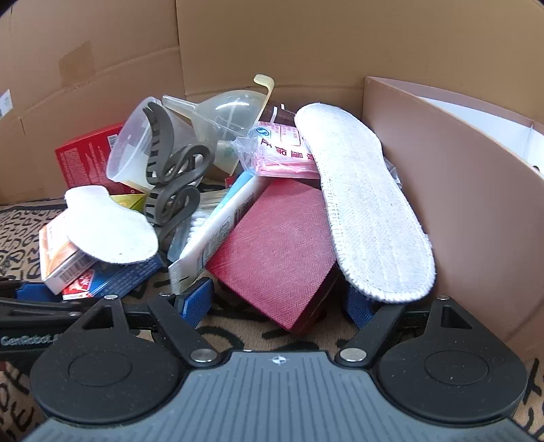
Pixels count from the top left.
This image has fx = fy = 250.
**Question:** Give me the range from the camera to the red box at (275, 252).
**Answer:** ~0.14 meters

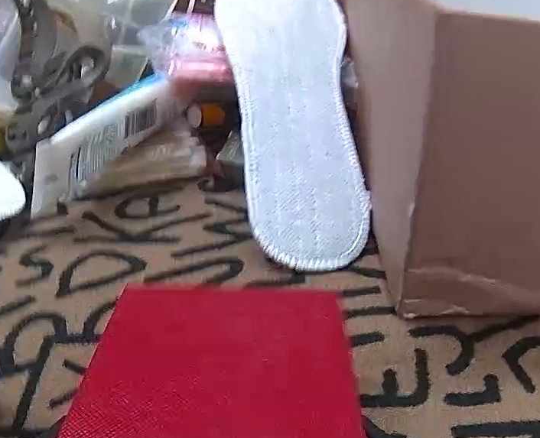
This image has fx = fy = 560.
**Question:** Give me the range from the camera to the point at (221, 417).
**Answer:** ~0.11 meters

